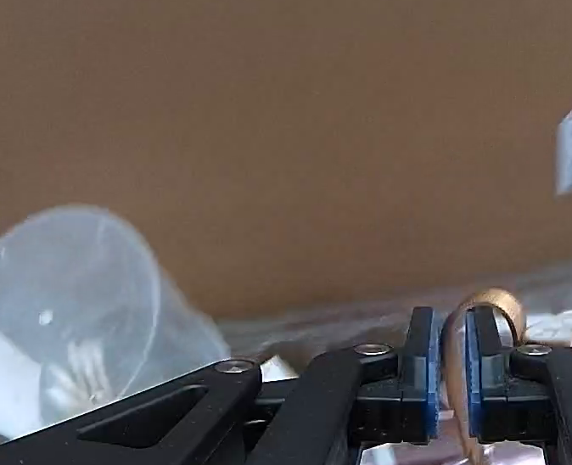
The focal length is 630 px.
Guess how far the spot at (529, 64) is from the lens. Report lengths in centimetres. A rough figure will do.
I'd estimate 24 cm.

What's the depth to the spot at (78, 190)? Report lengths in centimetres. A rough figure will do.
It's about 27 cm away.

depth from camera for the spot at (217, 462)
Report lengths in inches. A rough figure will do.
3 in from the camera.

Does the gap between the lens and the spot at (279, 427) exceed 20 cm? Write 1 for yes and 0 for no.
0

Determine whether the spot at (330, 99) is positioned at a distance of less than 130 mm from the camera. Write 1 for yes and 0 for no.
0

